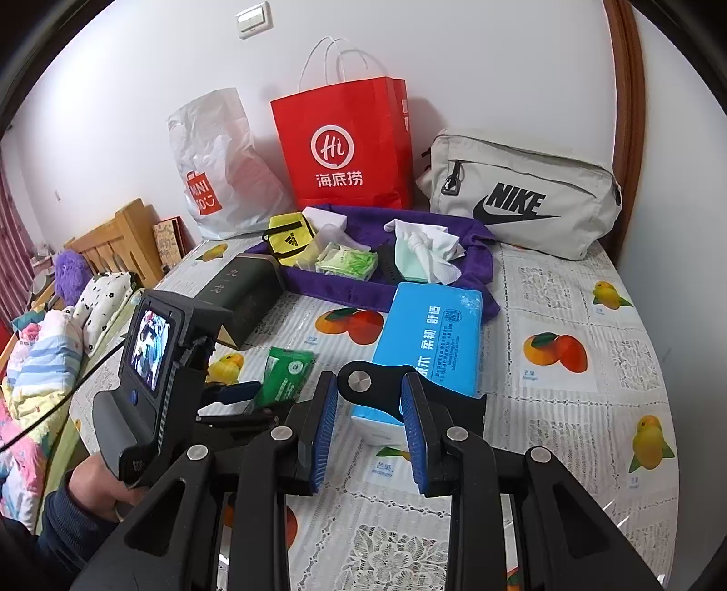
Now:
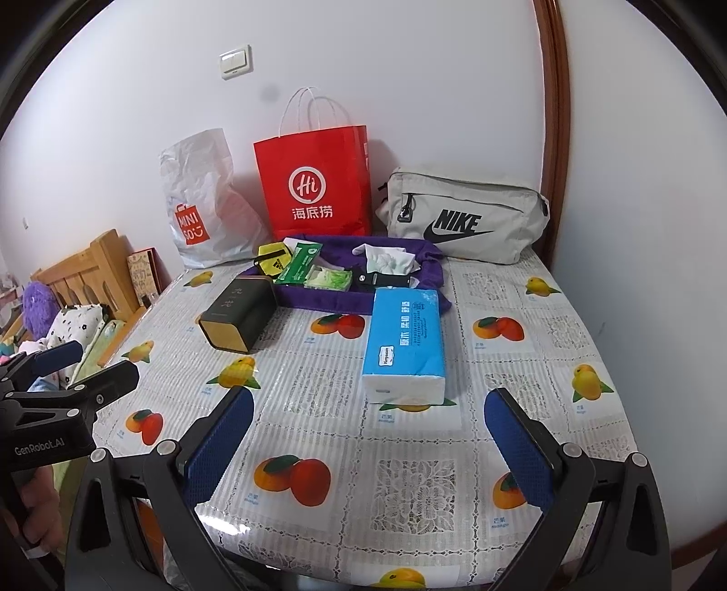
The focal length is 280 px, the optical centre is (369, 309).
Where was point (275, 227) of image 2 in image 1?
[298, 196]
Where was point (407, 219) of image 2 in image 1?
[454, 192]
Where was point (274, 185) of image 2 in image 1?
[295, 147]
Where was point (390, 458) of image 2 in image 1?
[376, 524]
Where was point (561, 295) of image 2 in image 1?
[633, 310]
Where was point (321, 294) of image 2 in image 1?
[332, 282]
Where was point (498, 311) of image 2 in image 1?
[558, 324]
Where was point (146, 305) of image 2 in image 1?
[164, 277]
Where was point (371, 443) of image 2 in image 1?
[355, 499]
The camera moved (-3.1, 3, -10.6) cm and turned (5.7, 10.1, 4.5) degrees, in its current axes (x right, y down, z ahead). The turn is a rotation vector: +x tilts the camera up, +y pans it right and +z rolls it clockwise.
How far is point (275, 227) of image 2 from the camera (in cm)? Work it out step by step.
Match in image 1: (298, 196)
Lens distortion: too large to triangulate
Estimated depth ≈ 62.8 cm
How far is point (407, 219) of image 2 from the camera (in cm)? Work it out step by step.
Match in image 1: (454, 192)
Lens distortion: too large to triangulate
Estimated depth ≈ 56.1 cm
